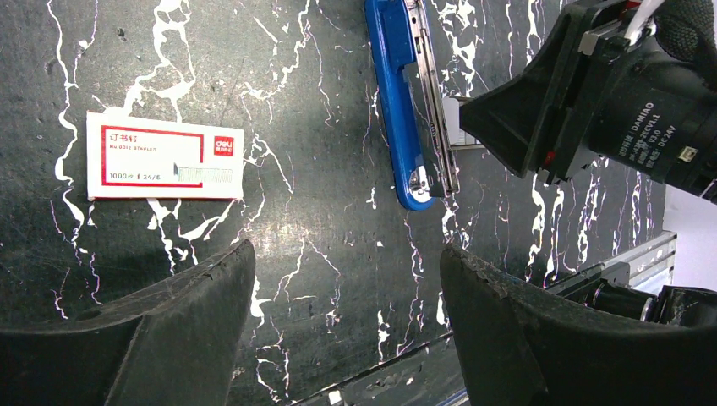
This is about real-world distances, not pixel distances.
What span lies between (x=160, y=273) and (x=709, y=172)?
26.7 cm

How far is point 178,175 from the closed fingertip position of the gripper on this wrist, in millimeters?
93

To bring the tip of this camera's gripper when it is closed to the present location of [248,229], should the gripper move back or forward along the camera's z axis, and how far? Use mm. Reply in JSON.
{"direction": "forward", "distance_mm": 66}

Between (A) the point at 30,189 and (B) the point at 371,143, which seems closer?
(A) the point at 30,189

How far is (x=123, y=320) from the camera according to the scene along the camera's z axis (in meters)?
0.07

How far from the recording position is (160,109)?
0.601ft

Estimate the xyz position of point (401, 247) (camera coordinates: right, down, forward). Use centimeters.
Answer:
(3.8, 3.2, 28.4)

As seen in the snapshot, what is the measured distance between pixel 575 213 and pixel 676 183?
280 millimetres

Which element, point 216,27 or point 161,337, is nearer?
point 161,337

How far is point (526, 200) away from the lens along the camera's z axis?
0.37 meters

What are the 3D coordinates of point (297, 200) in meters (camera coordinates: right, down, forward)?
(-0.034, -0.004, 0.231)

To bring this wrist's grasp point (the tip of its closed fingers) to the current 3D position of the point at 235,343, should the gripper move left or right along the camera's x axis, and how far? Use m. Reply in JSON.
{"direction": "left", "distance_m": 0.038}

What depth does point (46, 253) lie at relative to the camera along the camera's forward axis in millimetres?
164

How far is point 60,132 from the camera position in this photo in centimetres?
16.2

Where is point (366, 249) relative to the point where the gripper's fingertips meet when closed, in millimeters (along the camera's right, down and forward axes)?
(13, 13, 117)

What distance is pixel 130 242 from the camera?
0.18 m

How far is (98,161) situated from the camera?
0.16m

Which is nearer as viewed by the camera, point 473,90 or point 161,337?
point 161,337

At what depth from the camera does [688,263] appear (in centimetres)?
62.2

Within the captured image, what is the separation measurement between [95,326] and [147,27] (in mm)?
165

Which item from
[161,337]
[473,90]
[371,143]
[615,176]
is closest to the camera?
[161,337]

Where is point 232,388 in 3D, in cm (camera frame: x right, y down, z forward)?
(-7.2, 11.1, 22.1)

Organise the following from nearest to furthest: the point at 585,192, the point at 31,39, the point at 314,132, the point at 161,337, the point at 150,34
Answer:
1. the point at 161,337
2. the point at 31,39
3. the point at 150,34
4. the point at 314,132
5. the point at 585,192

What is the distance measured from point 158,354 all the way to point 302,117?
17.4cm

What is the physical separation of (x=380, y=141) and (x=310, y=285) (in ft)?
0.36

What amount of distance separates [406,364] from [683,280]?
630 millimetres

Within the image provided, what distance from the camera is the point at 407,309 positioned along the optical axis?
0.29 metres
